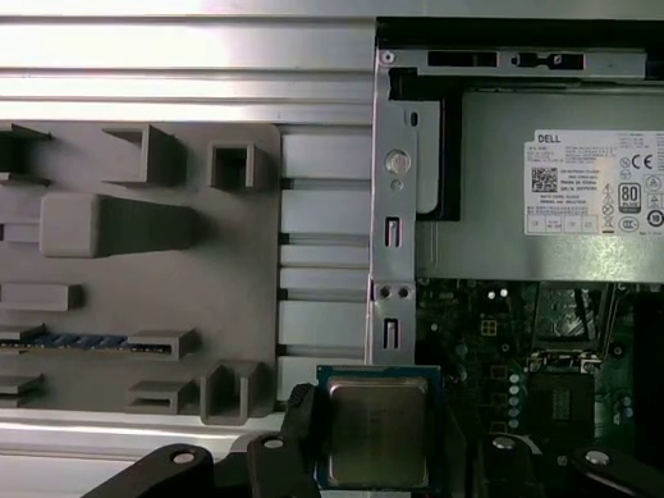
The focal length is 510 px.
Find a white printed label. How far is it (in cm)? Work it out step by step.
Location: (595, 183)
Edge pixels: (621, 235), (622, 132)
Apparent size = √((622 - 621)² + (235 - 132)²) = 103 px
Physical size ≈ 4.1 cm
Distance = focal length × physical size / apparent size = 510 × 4.1 / 103 = 20.3 cm
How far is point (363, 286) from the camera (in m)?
0.361
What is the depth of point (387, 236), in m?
0.191
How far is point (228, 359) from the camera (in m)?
0.357
